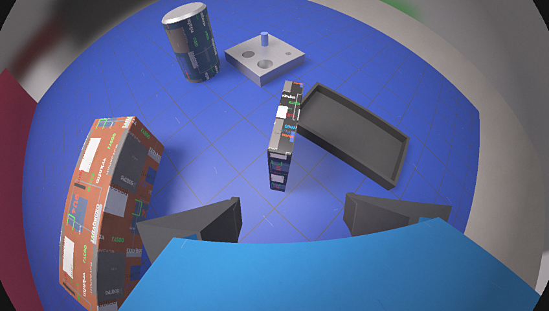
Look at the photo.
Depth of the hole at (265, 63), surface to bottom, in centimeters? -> 1.6 centimetres
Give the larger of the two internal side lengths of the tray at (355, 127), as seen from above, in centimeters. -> 14.7 centimetres
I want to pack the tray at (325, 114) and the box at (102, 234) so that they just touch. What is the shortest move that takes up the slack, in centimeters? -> 16.6 centimetres
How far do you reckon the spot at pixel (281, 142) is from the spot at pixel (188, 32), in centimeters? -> 20.4 centimetres
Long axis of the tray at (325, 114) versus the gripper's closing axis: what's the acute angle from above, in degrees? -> 37°
